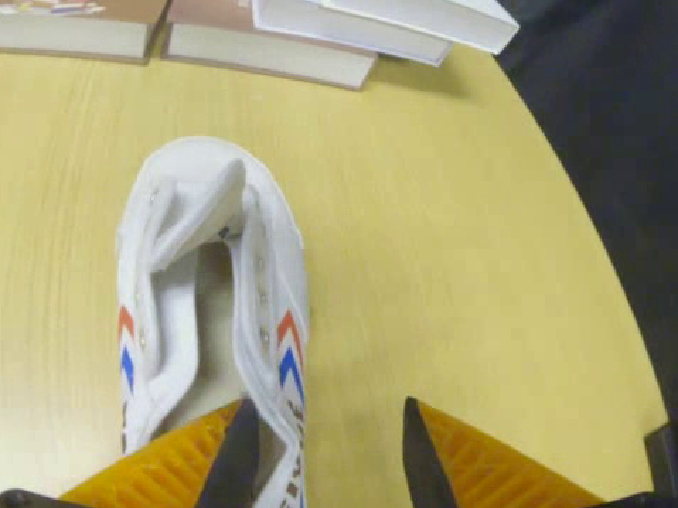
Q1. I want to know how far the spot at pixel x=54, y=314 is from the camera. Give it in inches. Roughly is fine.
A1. About 8in.

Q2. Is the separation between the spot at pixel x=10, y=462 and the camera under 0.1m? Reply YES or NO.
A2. NO.

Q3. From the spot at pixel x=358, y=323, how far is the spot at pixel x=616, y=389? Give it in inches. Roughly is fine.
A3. About 9in.

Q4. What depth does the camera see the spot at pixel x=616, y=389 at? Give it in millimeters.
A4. About 313mm.

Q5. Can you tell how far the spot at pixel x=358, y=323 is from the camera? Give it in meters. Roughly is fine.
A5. About 0.27m.

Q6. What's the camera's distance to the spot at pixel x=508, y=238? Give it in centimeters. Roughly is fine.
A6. About 35cm.

